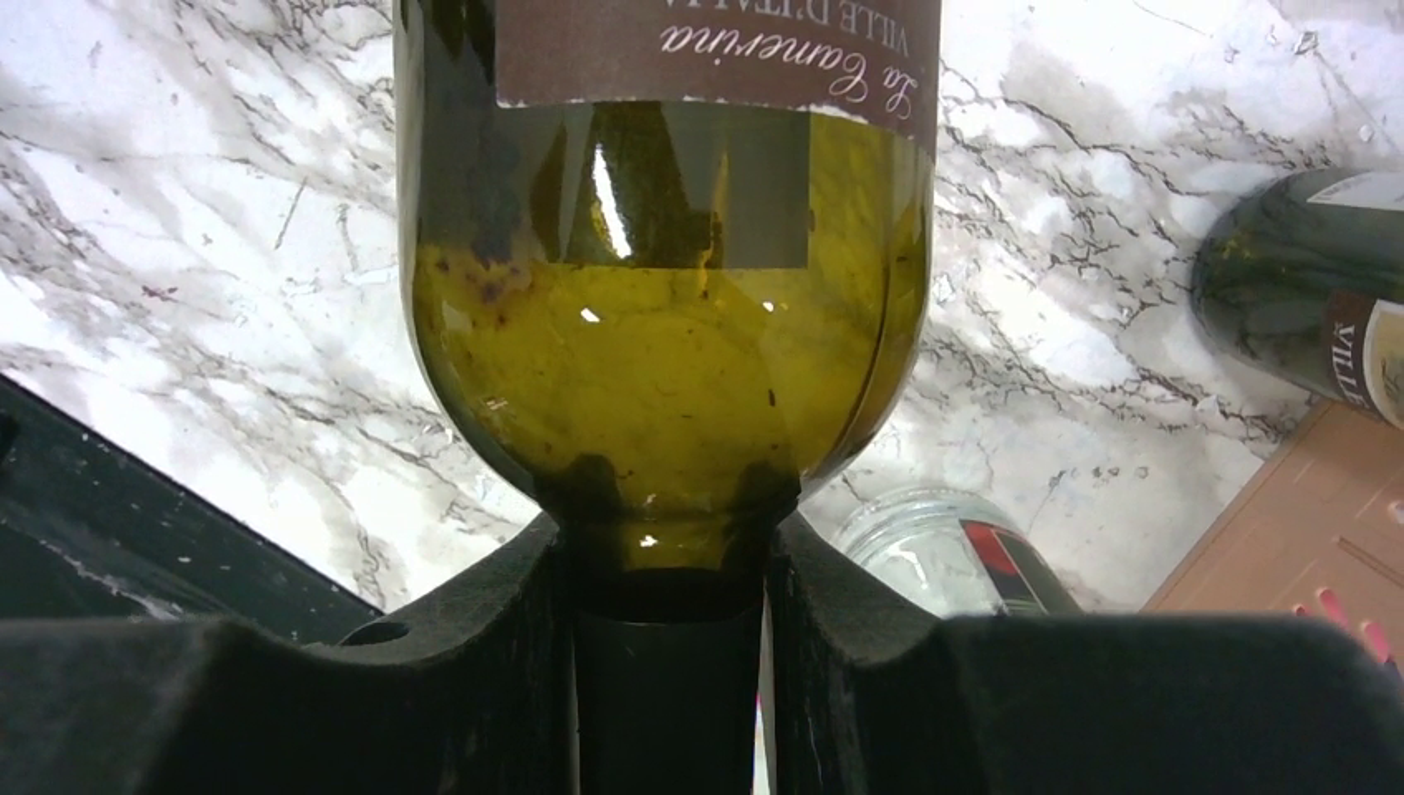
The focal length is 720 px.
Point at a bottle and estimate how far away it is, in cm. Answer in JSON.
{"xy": [1298, 264], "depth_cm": 22.0}
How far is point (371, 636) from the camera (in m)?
0.07
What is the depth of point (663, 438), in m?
0.09
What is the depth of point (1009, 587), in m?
0.24
